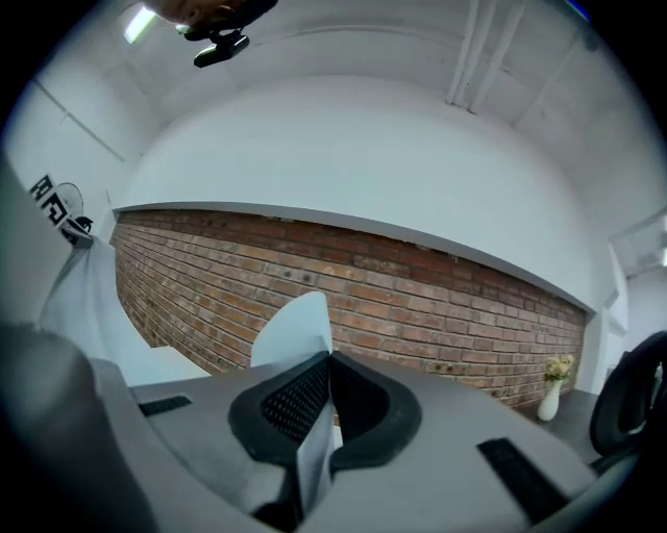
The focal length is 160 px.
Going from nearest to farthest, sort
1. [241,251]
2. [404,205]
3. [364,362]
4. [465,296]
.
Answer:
[364,362] → [404,205] → [465,296] → [241,251]

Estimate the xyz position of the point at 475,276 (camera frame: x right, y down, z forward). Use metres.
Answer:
(0.640, 0.025, 0.560)

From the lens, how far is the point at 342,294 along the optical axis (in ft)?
1.948

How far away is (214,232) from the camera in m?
0.717

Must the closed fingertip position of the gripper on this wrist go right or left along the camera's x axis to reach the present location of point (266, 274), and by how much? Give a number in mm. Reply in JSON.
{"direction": "left", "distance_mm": 273}

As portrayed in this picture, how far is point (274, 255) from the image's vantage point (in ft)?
2.141

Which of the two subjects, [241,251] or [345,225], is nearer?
[345,225]

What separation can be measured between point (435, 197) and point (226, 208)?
902mm

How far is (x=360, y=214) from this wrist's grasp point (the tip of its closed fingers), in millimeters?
474

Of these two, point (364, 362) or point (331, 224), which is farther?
point (331, 224)

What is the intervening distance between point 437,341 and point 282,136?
1.157 meters

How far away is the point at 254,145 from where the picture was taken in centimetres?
63.6

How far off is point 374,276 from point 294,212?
0.396 metres

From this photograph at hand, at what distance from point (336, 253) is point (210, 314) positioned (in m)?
0.649

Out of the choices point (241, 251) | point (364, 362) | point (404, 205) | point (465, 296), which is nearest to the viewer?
point (364, 362)

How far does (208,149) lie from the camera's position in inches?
27.51

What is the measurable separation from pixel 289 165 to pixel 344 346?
2.483ft

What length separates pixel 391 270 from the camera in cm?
59.9

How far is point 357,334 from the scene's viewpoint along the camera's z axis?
55.4 centimetres

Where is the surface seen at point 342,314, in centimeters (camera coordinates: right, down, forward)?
(3.7, 16.6, 57.6)

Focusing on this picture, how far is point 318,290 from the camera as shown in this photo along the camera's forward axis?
1.980 ft

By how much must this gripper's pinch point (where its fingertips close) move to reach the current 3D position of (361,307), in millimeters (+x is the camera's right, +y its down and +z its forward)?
(115, 86, 470)

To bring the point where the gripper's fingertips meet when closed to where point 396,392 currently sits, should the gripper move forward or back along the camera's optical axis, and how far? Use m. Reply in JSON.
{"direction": "back", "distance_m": 0.051}

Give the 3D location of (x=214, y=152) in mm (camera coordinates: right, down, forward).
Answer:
(-711, -712, 678)

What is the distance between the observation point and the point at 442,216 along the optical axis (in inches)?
18.64

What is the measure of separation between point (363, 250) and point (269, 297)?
42.7cm

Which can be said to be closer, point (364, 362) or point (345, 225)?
point (364, 362)
